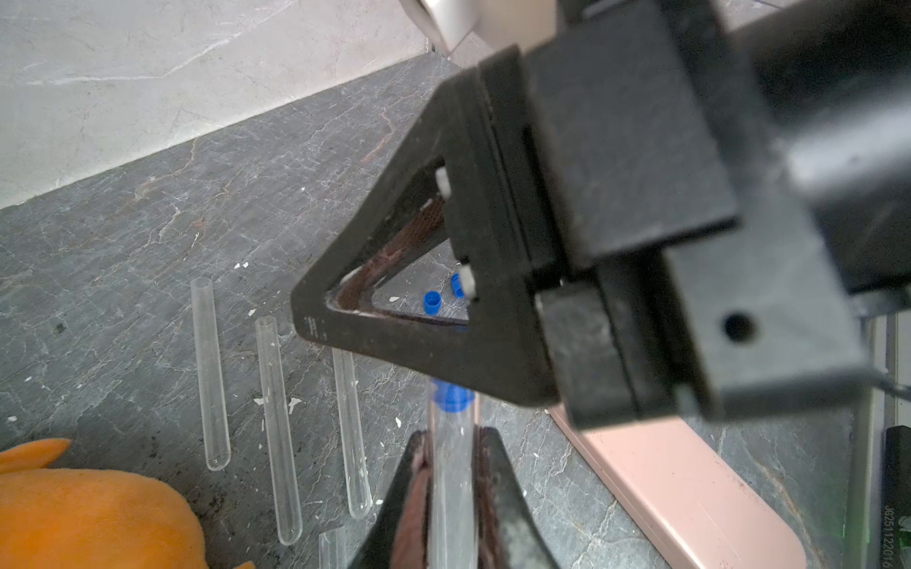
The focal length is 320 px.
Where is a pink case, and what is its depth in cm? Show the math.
Position in the image: (703, 518)
Opposite edges: (639, 526), (715, 452)
Size in the image = √((715 − 639)² + (526 − 452)²) = 106 px
Real size ≈ 7.1 cm
Distance from the camera = focal length × real size ÷ size in the image = 320 × 7.1 ÷ 106 = 21.4 cm
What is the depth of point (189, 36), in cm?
36.8
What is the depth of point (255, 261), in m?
0.310
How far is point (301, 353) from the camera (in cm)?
26.6
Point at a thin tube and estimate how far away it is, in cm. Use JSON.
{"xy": [349, 453], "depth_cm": 22.6}
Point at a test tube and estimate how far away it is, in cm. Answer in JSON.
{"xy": [289, 520], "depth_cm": 20.4}
